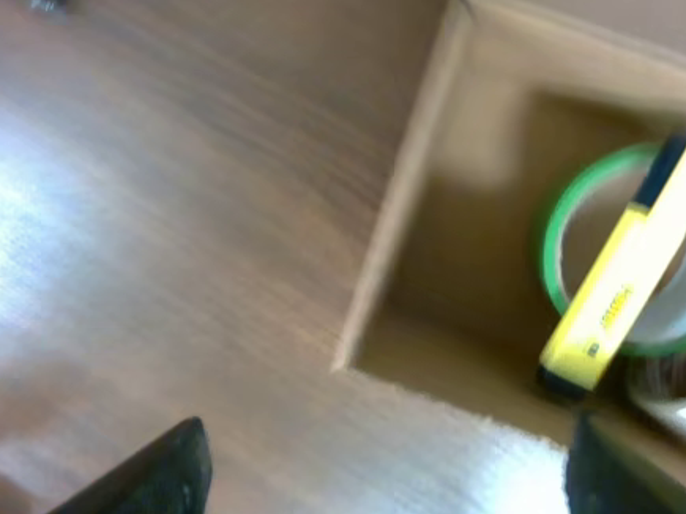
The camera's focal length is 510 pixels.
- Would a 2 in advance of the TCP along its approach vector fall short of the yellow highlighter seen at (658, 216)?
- yes
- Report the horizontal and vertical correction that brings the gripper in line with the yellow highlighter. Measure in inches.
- right by 4.0 in / up by 0.2 in
